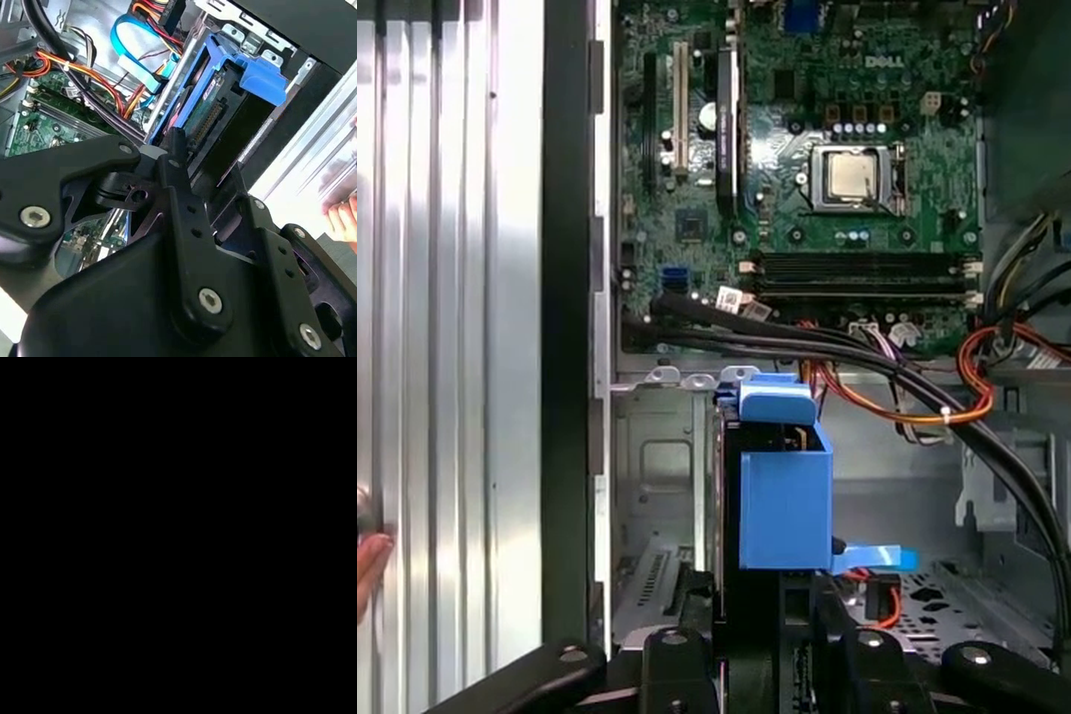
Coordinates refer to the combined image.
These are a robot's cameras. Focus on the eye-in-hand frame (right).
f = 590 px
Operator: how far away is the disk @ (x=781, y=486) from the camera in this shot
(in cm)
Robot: 12.4
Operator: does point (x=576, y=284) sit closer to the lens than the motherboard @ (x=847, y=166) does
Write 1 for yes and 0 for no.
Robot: 1
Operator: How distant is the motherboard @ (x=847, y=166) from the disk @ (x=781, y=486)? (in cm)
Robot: 31.9
